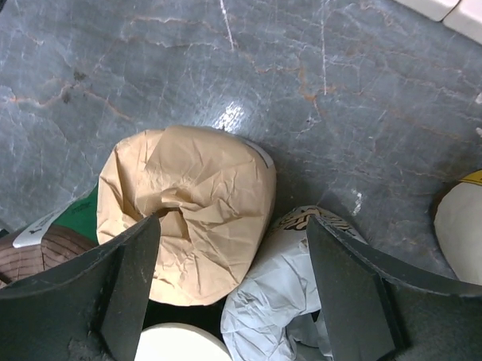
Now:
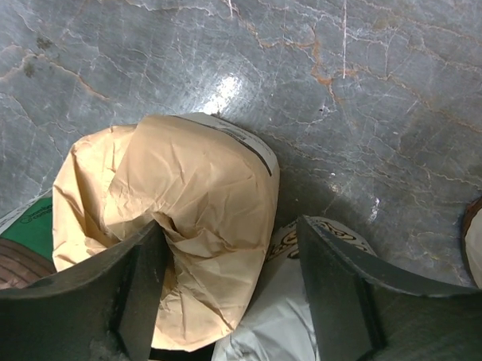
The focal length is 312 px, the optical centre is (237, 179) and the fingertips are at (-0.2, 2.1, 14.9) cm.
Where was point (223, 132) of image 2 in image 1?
[229, 136]
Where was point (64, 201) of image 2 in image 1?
[108, 188]
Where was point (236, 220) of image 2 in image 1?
[241, 193]
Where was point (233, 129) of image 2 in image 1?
[236, 137]
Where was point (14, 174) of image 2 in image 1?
[50, 186]
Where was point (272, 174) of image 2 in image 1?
[269, 168]
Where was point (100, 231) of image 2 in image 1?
[134, 210]
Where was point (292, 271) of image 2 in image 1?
[285, 237]
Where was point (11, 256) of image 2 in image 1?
[63, 236]
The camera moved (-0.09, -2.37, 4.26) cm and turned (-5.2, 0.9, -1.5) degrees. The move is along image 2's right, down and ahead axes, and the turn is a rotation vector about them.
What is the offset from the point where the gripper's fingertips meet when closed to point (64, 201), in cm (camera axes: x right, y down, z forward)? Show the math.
In image 1: (108, 188)
Lens distortion: small
Corrected for the turn = (108, 188) rotated by (5.2, -0.9, 1.5) degrees = (102, 156)
Shift in y = 156 - 201 = -45 px
Pixels from centre = 156 - 179 = -23 px
Depth = (focal length × move down - pixels from centre × move ahead) / shift = (312 × (-2.37) - (-23) × 4.26) / (-45) = (-739.44 - (-97.98)) / (-45) = -641.46 / (-45) = 14.3 cm
Right of the camera = (x - centre x) × depth / focal length = (64 - 237) × 14.3 / 312 = -7.9 cm
Down from the camera = (y - centre y) × depth / focal length = (201 - 179) × 14.3 / 312 = 1.0 cm
Offset = (right, down, depth) - fingertips = (-7.9, 1.0, 14.3) - (-0.2, 2.1, 14.9) = (-7.7, -1.1, -0.6) cm
Would closing now pinch that exact spot? no
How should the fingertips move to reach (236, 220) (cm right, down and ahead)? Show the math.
In image 1: (241, 193)
Lens distortion: small
Corrected for the turn = (241, 193) rotated by (5.2, -0.9, 1.5) degrees = (236, 165)
Shift in y = 165 - 220 = -55 px
Pixels from centre = 165 - 179 = -14 px
Depth = (focal length × move down - pixels from centre × move ahead) / shift = (312 × (-2.37) - (-14) × 4.26) / (-55) = (-739.44 - (-59.64)) / (-55) = -679.8 / (-55) = 12.4 cm
Right of the camera = (x - centre x) × depth / focal length = (236 - 237) × 12.4 / 312 = 0.0 cm
Down from the camera = (y - centre y) × depth / focal length = (220 - 179) × 12.4 / 312 = 1.6 cm
Offset = (right, down, depth) - fingertips = (0.0, 1.6, 12.4) - (-0.2, 2.1, 14.9) = (0.2, -0.5, -2.5) cm
Would closing now pinch that exact spot? no
